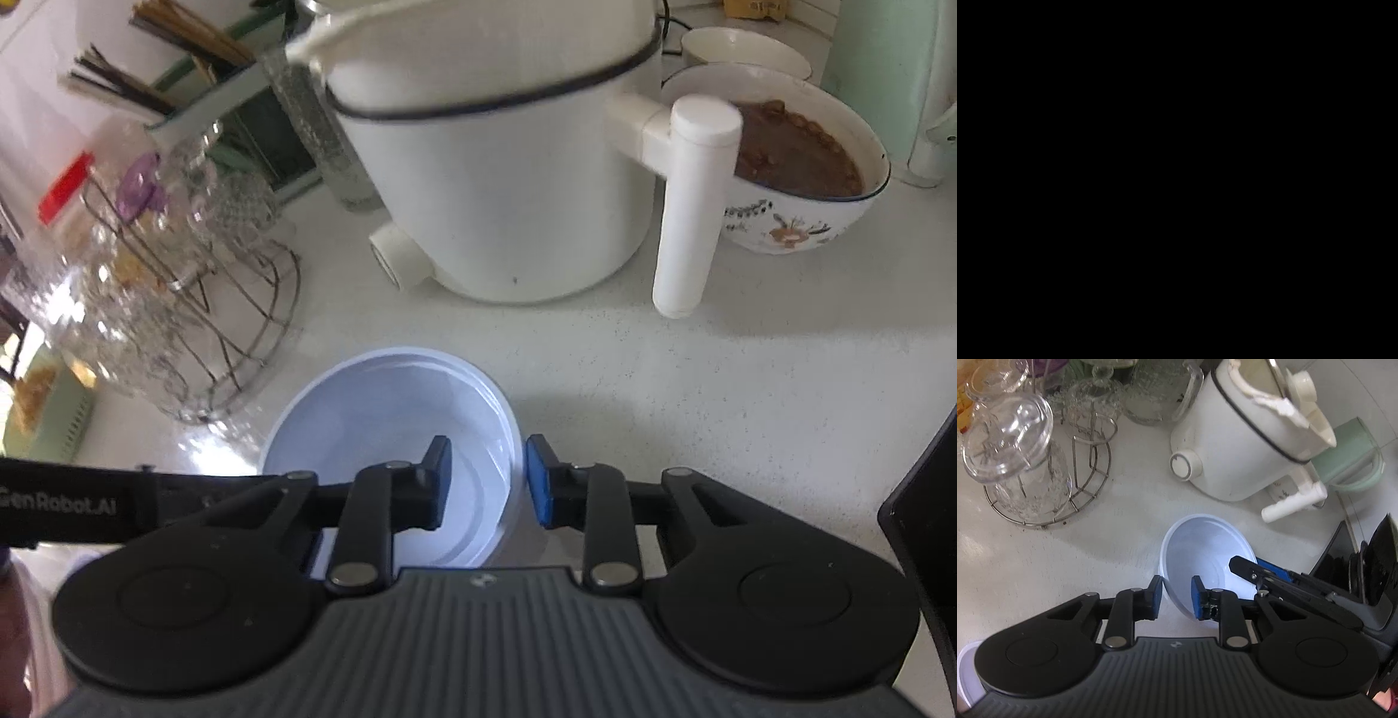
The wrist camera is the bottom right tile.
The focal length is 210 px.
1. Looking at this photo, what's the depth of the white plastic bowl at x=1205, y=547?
22.1 cm
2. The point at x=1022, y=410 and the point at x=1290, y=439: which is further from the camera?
the point at x=1290, y=439
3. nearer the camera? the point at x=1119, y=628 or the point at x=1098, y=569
the point at x=1119, y=628
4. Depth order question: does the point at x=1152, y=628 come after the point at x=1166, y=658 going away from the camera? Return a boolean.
true
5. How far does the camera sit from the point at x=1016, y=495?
11.9 cm
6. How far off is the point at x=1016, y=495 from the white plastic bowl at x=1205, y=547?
18.8 cm
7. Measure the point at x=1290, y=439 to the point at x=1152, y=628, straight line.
24.5 cm
